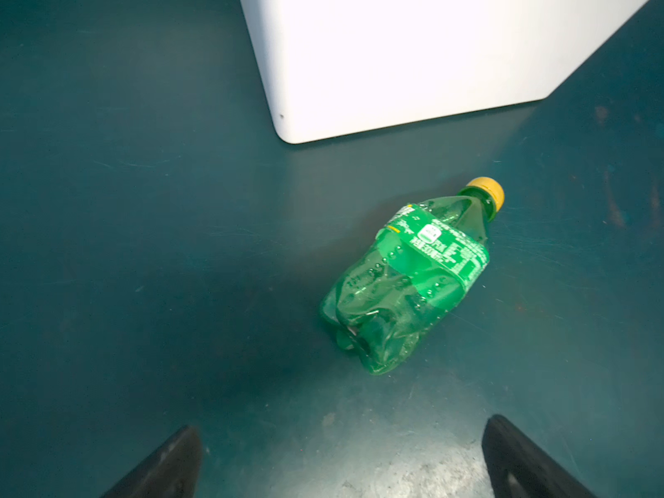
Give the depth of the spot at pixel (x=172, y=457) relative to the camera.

Depth: 7.5 centimeters.

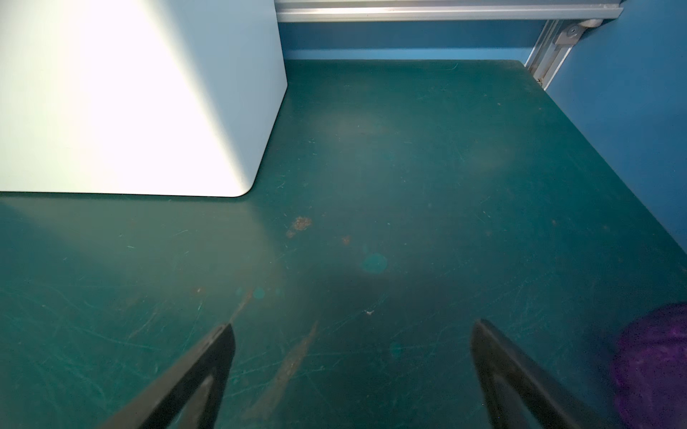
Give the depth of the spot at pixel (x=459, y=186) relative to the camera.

Depth: 22.8 centimeters.

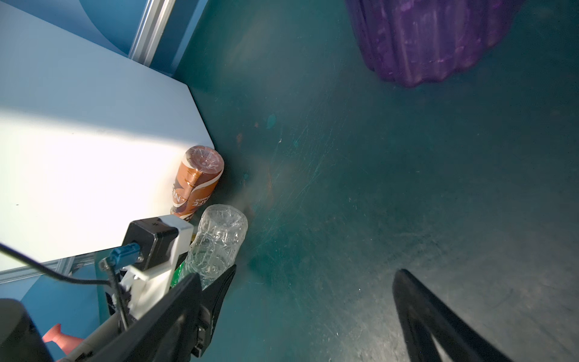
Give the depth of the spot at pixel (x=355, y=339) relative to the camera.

Depth: 19.3 centimeters.

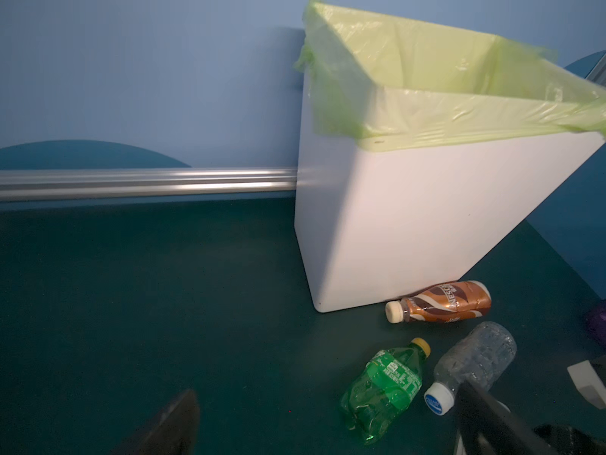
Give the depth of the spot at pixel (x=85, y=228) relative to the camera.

Depth: 44.9 centimeters.

